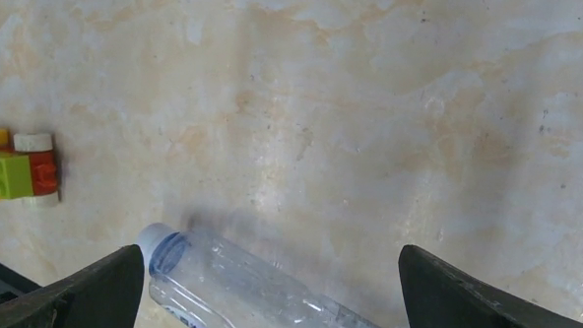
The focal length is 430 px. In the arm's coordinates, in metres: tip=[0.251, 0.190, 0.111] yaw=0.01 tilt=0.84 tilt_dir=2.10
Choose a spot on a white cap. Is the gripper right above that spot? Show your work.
White cap: pixel (156, 230)
Where the gripper would land: (362, 205)
Offset right in the image: about -0.143 m
Offset up in the image: about -0.030 m
Image right, in the arm's axes = (cos(yaw), sin(yaw)) = (cos(0.01), sin(0.01)) = (1.000, 0.010)
Image up, in the arm's axes = (-sin(yaw), cos(yaw)) = (-0.010, 1.000)
Move = offset right * image right + offset up * image up = -0.143 * (1.000, 0.010) + (-0.030) * (-0.010, 1.000) = (-0.143, -0.031) m
Target = tip + move = (0.251, 0.190) + (-0.143, -0.031) = (0.108, 0.159) m
Length of the move = sqrt((-0.143)^2 + (-0.031)^2) = 0.146 m
Lined up (within 0.02 m)? 0.146 >= 0.02, so no
